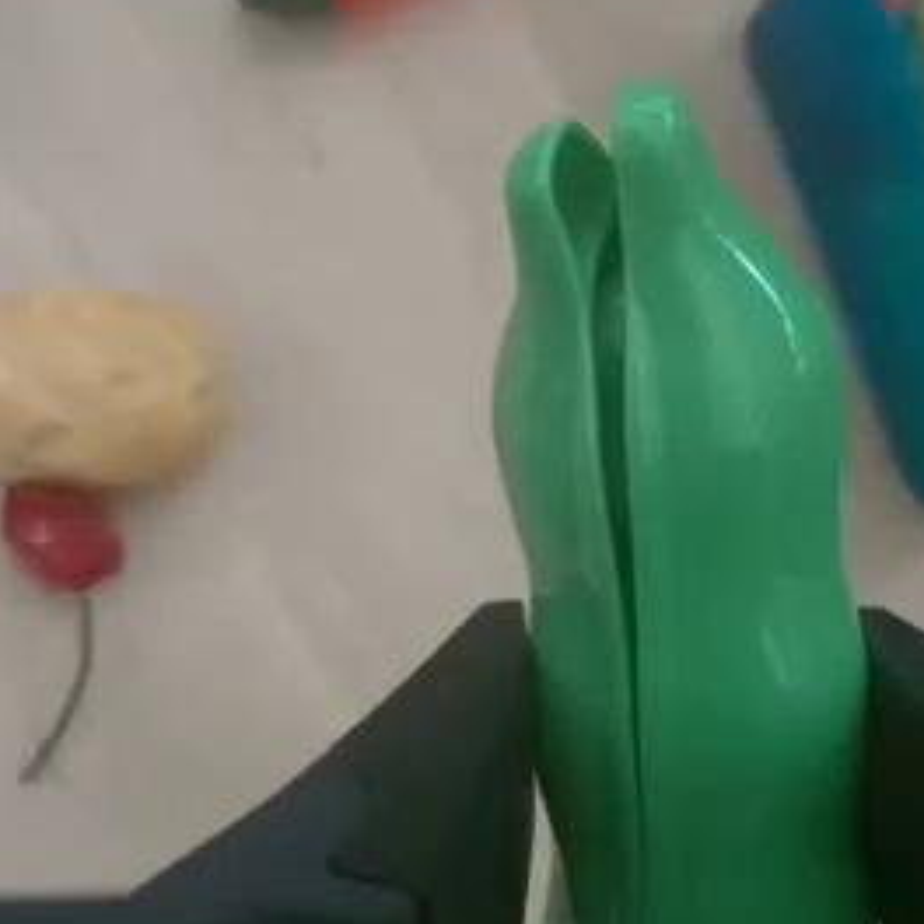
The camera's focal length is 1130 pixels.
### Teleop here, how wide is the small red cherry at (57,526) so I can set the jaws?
Maybe 2.2 cm.

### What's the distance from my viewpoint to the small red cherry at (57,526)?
I'd estimate 23.5 cm.

